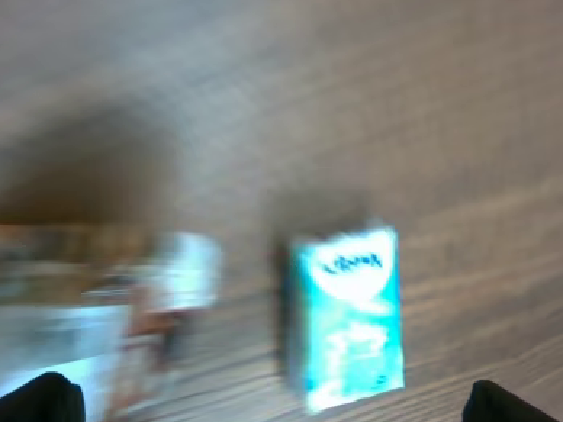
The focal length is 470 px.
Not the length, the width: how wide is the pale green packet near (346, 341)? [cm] Somewhere near 4.5 cm.
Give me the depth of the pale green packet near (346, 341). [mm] 197 mm.
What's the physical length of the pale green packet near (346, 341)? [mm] About 73 mm.
